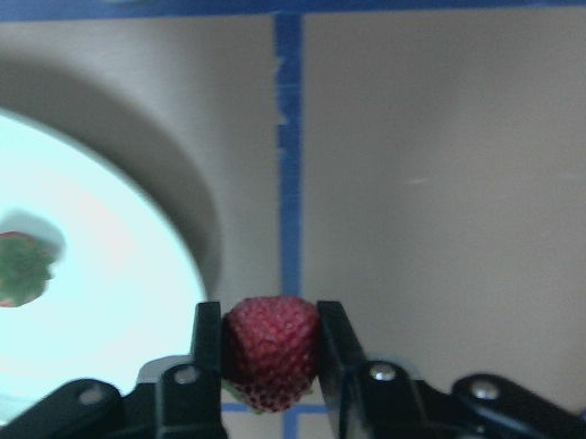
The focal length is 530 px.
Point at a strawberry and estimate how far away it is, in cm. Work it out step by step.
Location: (270, 331)
Edge pixels: (270, 297), (270, 411)
Apparent span = 411 - 297 = 114 px
Actual span ≈ 3.0 cm
Distance = focal length * actual span / apparent span = 530 * 3.0 / 114 = 13.9 cm
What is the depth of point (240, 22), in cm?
17.7
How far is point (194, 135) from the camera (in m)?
0.20
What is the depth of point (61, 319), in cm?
26.6
